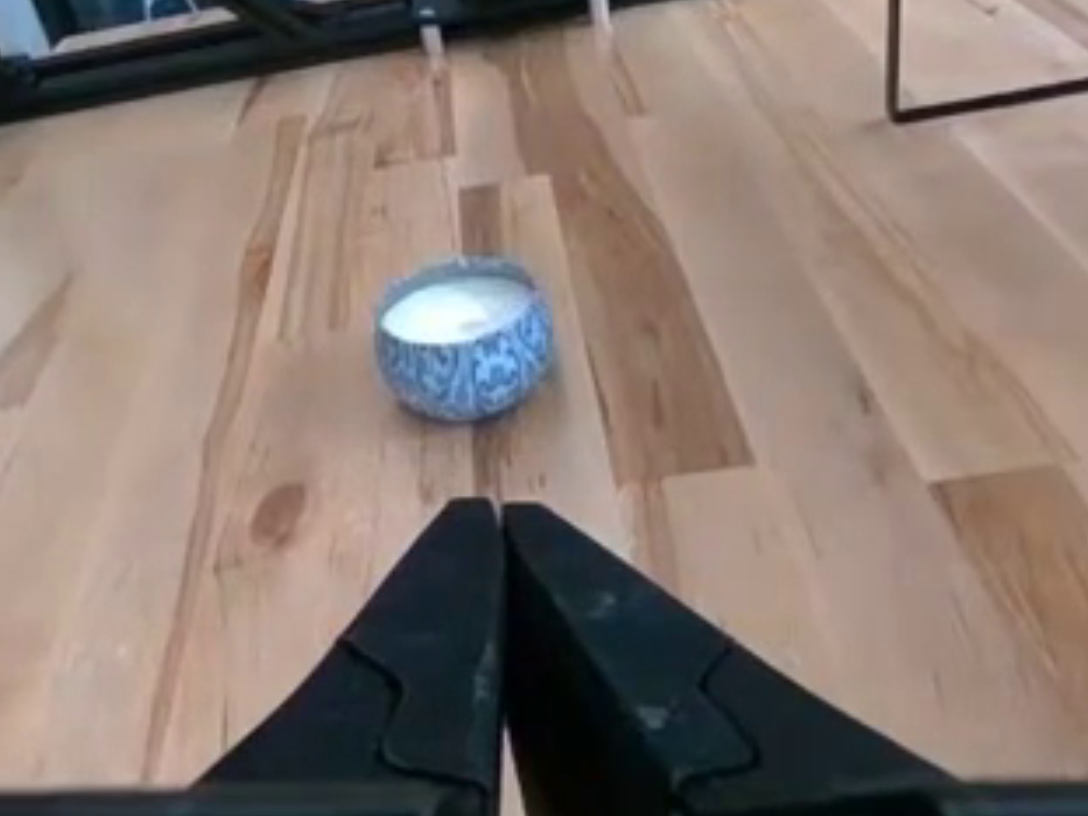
Q1. How wide does the hand have to open to take the blue-and-white candle tin?
1. 0.012 m
2. 0.060 m
3. 0.035 m
4. 0.020 m
A1. 2

Q2. How far back from the lens is the blue-and-white candle tin?
1. 0.381 m
2. 0.046 m
3. 0.188 m
4. 0.093 m
A2. 1

